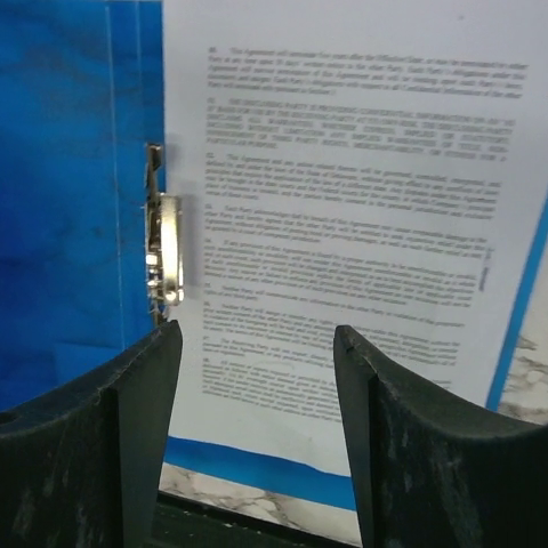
Give the distance from the end effector fingertips to the blue cover located at [34, 97]. Measure in centimetres. roughly 22.4 centimeters
By how much should the gripper move forward to bring its tips level with the metal clip located at [163, 254] (centimetres)? The metal clip located at [163, 254]: 10.3 centimeters.
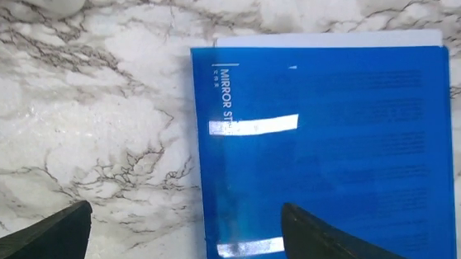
Give the distance from the end effector fingertips to the blue cover located at [365, 160]. Measure in centimetres. roughly 21.2 centimeters
